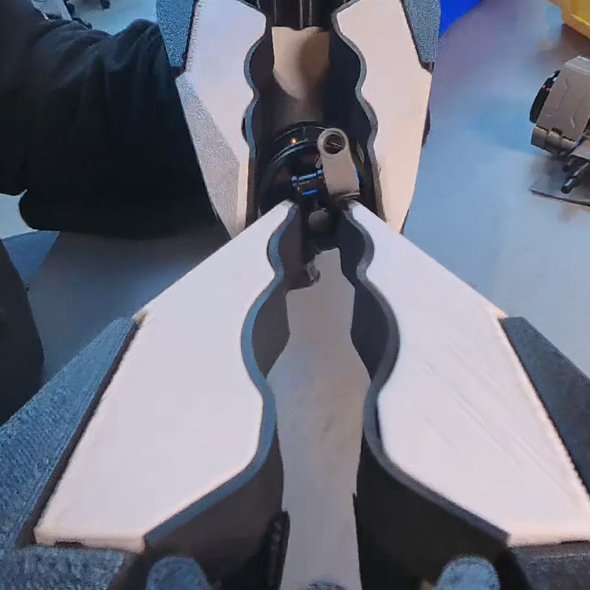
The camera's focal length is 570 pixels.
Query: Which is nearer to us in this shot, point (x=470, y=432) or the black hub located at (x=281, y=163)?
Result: Point (x=470, y=432), I think.
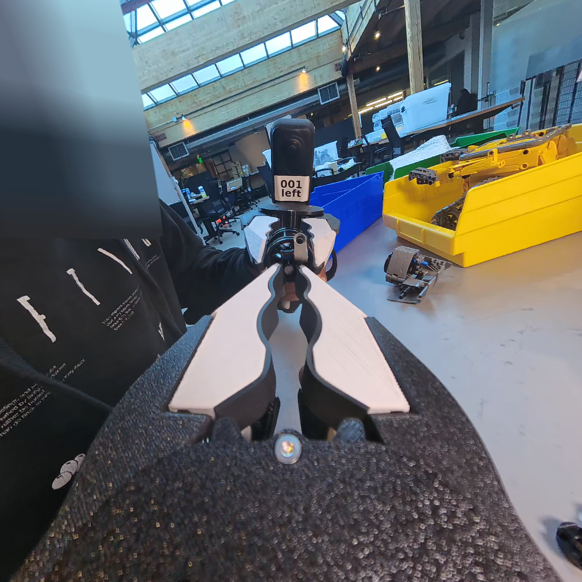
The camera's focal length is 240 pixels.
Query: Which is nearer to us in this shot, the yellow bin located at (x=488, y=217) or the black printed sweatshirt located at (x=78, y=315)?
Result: The black printed sweatshirt, I think.
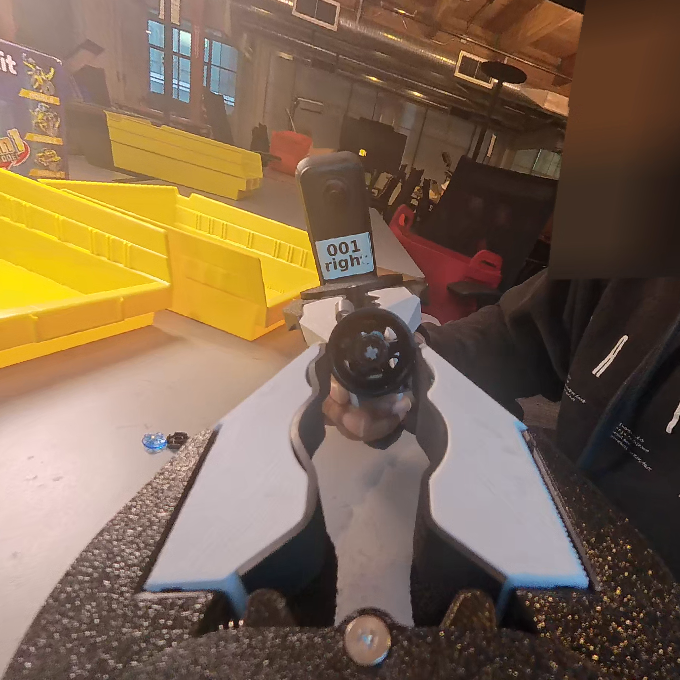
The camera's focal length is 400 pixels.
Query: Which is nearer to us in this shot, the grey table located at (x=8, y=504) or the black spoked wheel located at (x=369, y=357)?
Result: The black spoked wheel, I think.
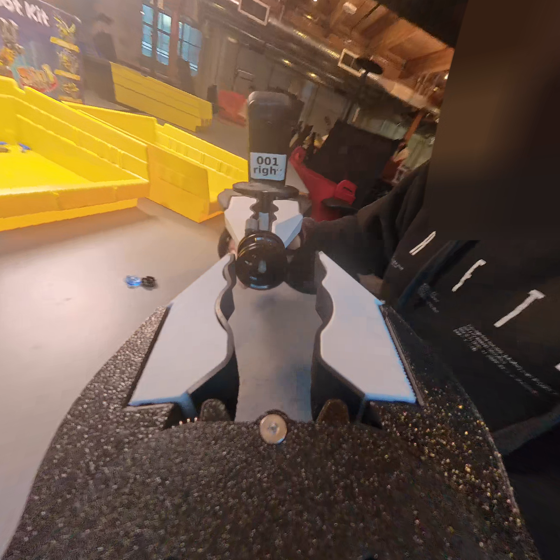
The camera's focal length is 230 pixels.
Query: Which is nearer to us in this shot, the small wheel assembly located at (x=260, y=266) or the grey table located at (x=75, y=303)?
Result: The small wheel assembly, I think.
